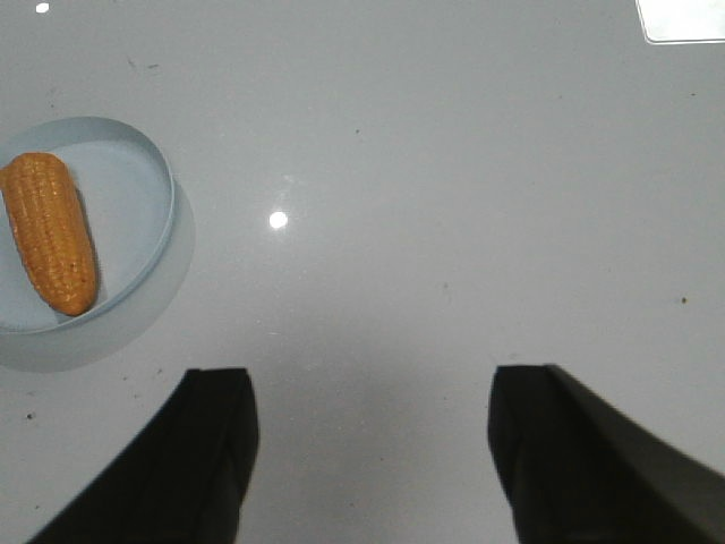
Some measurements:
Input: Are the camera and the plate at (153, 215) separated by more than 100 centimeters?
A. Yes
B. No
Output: B.
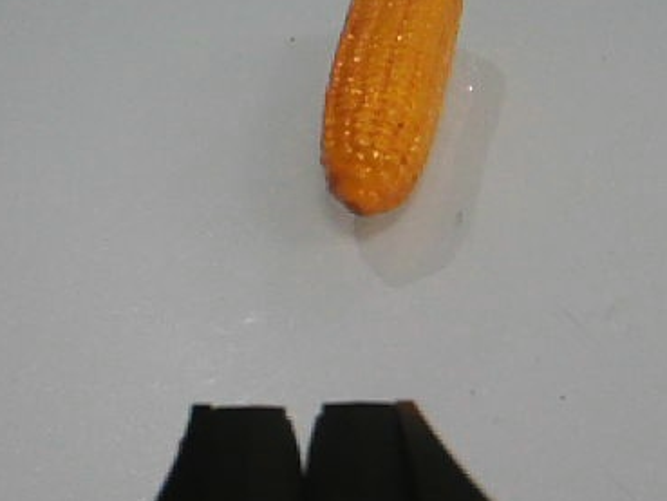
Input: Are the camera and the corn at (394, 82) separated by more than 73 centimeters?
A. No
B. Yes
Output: A.
